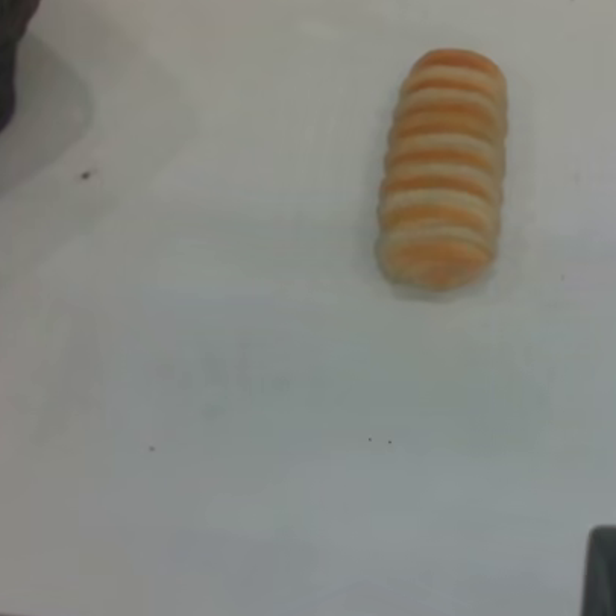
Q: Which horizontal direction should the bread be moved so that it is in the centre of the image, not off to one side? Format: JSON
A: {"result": "left"}
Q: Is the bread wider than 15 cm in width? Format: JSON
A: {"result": false}
